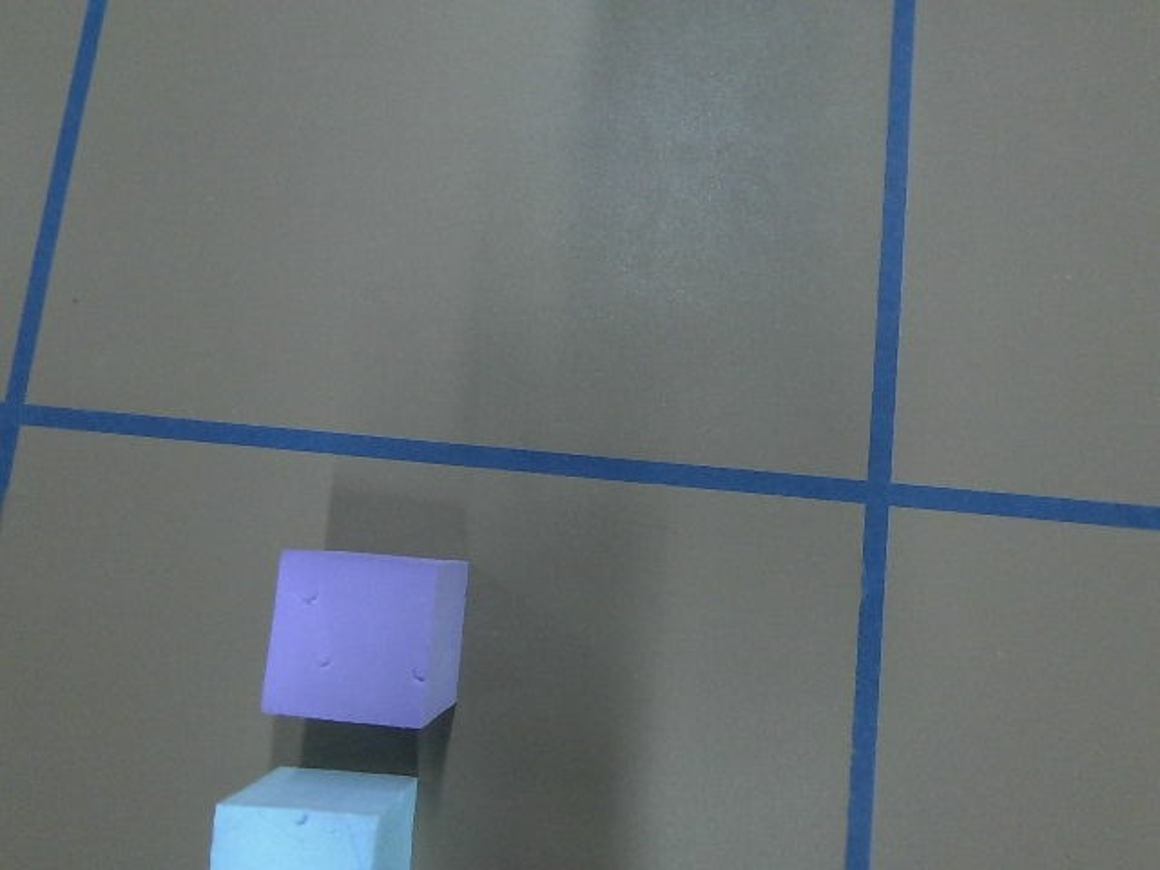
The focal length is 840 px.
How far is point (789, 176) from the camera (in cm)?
38.4
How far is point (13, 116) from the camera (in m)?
0.415
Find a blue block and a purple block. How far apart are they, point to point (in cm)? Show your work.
Blue block: at (299, 820), depth: about 30.0 cm
Purple block: at (368, 626), depth: about 30.9 cm
Offset across the image: about 7.1 cm
Depth offset = 30.9 - 30.0 = 0.9 cm
Distance = sqrt(offset across the image^2 + depth offset^2) = sqrt(7.1^2 + 0.9^2) = 7.2 cm
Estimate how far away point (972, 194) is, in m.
0.377
